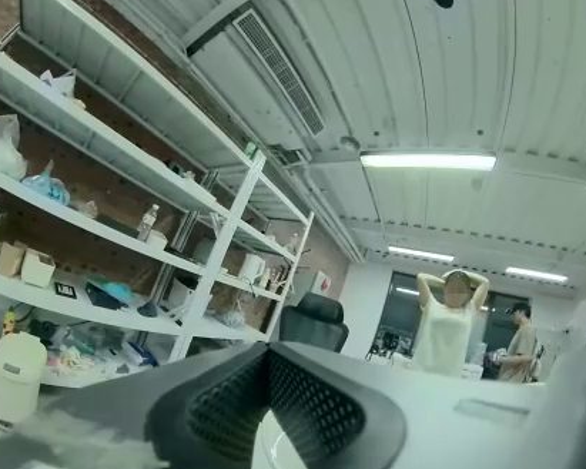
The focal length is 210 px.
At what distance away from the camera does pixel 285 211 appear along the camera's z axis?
2.152 m

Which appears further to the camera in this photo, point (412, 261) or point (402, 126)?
point (412, 261)

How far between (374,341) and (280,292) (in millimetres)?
3262

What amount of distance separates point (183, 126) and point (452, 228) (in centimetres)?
374.7

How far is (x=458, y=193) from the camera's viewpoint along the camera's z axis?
2330 mm

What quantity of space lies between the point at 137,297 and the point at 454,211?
3.666 metres

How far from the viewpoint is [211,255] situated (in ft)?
4.269

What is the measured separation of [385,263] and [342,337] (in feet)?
13.000

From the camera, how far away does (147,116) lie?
120.3cm

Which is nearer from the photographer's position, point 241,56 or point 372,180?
point 241,56

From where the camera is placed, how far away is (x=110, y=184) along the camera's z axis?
116.9 centimetres

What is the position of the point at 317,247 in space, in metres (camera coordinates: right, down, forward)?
(0.431, 0.227, 3.809)

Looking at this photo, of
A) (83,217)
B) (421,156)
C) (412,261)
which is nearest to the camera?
(83,217)

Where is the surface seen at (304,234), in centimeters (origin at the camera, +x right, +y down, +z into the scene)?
(11.7, 0.1, 218.4)

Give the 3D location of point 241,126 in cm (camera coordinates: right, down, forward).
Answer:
(-48.6, -108.3, 195.2)

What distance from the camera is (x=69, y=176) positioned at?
92.8cm

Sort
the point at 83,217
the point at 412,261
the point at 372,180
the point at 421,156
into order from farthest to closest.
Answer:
the point at 412,261
the point at 372,180
the point at 421,156
the point at 83,217

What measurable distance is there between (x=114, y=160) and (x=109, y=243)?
1.969 feet

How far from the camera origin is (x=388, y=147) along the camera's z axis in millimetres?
2146

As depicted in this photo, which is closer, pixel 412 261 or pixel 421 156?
pixel 421 156

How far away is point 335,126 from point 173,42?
170.9 centimetres

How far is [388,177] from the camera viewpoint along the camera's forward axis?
2.580 meters

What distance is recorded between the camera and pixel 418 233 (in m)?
3.320
